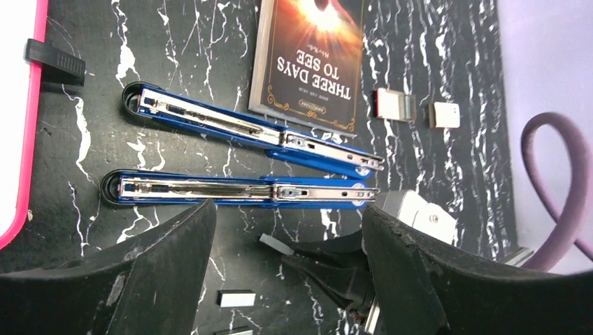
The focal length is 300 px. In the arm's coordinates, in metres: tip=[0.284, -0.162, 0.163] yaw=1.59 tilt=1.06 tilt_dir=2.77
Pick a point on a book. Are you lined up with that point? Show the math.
Book: pixel (305, 79)
Going straight down, the gripper lands at: (193, 197)
Gap right in the picture ≈ 0.114 m
Gap up in the picture ≈ 0.128 m
Picture right, in the arm's axes = (cos(yaw), sin(yaw)) = (cos(1.59), sin(1.59)) = (-0.019, 1.000)
Picture up, in the arm's axes = (-sin(yaw), cos(yaw)) = (-1.000, -0.019)
Move = gap right × picture right + gap up × picture up = 0.114 × (-0.019, 1.000) + 0.128 × (-1.000, -0.019) = (-0.130, 0.112) m
Goal = tip + move = (0.284, -0.162) + (-0.130, 0.112) = (0.154, -0.050) m
Length of the move = √((-0.130)² + 0.112²) = 0.172 m
Lined up (within 0.02 m)? 0.172 ≥ 0.02, so no
